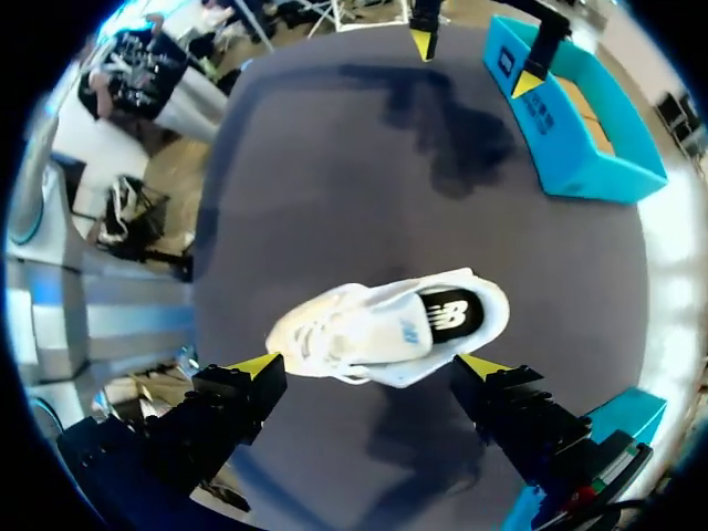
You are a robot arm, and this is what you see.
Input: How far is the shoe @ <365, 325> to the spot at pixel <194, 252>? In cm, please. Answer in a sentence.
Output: The 3D distance between the shoe @ <365, 325> and the spot at pixel <194, 252> comes to 39.2 centimeters.
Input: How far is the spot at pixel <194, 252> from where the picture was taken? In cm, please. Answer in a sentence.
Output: From the viewpoint of this photo, the spot at pixel <194, 252> is 37.0 centimeters away.
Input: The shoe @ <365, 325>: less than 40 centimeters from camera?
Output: yes
